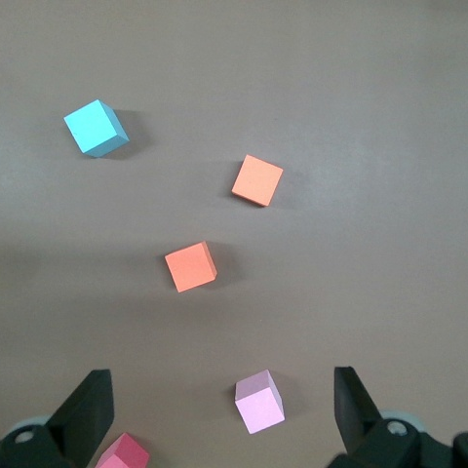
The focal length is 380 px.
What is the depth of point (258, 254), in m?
0.630
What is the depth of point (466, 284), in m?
0.636
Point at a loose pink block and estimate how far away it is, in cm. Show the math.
Position in the image: (258, 401)
Opposite edges: (247, 377), (269, 426)
Size in pixels = √((269 - 247)² + (426 - 377)²) = 54 px
Physical size ≈ 8.3 cm
Depth = focal length · physical size / size in pixels = 380 · 8.3 / 54 = 58.4 cm
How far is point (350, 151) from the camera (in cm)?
61.9
